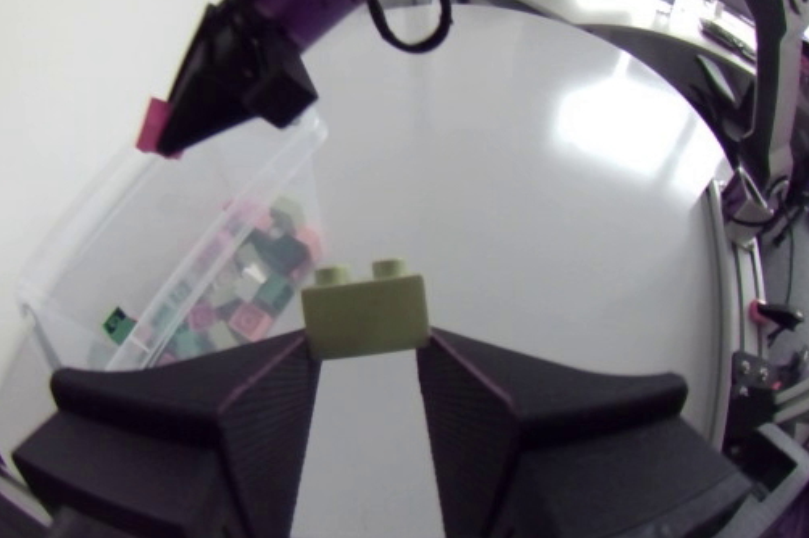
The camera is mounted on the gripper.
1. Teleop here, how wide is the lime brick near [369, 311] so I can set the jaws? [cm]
2 cm
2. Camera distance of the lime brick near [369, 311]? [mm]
96 mm
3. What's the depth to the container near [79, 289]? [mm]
264 mm
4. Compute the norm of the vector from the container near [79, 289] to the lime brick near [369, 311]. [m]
0.32 m
